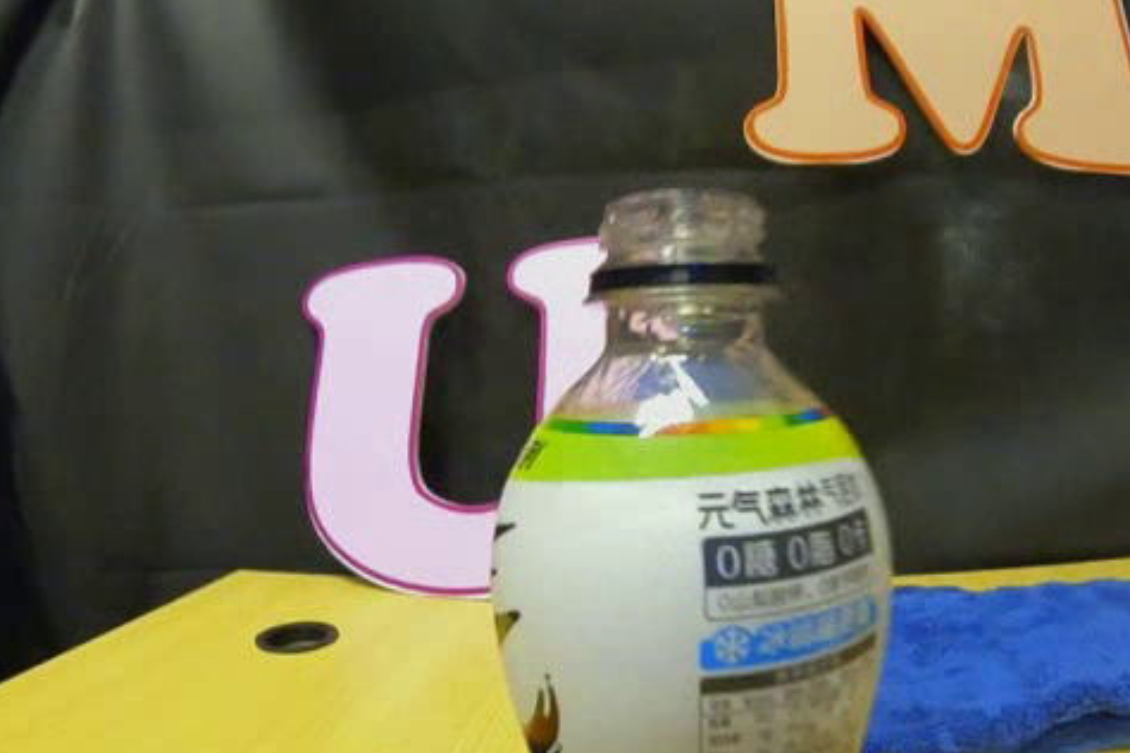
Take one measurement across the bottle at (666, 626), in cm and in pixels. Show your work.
Physical size ≈ 5.3 cm
Edges: (493, 614), (886, 642)
Size in pixels = √((886 − 493)² + (642 − 614)²) = 394 px
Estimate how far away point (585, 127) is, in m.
0.495
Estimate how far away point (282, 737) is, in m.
0.288
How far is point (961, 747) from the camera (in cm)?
23.8
